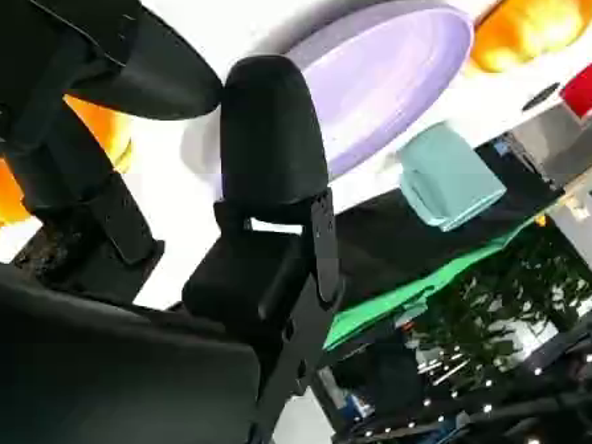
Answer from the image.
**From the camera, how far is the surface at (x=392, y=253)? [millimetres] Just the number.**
1051

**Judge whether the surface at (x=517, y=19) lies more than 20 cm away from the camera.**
yes

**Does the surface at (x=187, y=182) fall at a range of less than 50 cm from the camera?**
yes

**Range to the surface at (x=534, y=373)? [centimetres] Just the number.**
430.7

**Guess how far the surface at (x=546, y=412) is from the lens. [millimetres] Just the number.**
4239

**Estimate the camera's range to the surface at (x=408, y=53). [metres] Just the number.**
0.350

